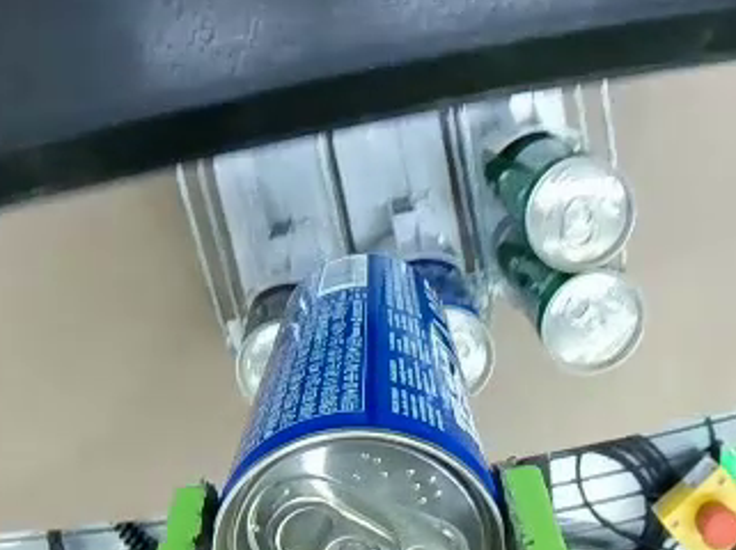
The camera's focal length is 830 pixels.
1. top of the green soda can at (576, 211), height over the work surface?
14.6 cm.
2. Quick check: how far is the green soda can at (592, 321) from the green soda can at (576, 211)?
5.4 cm.
